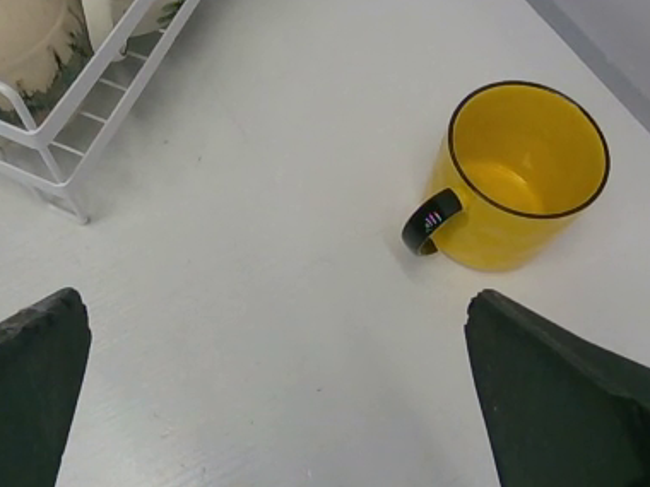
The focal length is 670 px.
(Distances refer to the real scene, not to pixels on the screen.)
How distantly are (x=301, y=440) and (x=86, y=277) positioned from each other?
0.163m

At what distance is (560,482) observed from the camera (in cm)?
10.4

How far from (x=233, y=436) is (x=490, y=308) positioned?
0.266m

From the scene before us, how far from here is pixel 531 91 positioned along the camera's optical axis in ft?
1.266

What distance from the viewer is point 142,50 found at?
43.3cm

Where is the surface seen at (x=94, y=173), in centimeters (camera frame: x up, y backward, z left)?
(4.7, -43.3, 15.3)

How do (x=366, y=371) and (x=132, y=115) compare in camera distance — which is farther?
(x=132, y=115)

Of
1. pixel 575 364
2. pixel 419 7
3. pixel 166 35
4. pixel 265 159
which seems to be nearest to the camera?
pixel 575 364

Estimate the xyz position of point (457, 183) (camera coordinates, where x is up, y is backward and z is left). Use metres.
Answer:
(0.032, -0.361, -0.071)

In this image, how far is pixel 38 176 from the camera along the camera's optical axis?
14.44 inches

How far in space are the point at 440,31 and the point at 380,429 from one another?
30.0 centimetres

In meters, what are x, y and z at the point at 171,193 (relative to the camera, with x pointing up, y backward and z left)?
(0.033, -0.431, 0.100)

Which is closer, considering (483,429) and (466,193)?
(466,193)

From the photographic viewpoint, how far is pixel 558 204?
1.346ft

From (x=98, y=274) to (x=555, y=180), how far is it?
28.7cm

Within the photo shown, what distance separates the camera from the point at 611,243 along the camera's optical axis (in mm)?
443

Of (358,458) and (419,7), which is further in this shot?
(419,7)

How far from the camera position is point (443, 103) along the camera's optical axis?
0.479 m

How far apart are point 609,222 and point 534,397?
371 millimetres

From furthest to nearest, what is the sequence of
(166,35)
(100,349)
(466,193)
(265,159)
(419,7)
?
(419,7)
(265,159)
(166,35)
(100,349)
(466,193)

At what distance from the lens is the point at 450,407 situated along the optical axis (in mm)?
389

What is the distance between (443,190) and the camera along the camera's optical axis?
0.362m

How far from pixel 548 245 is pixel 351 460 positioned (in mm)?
188
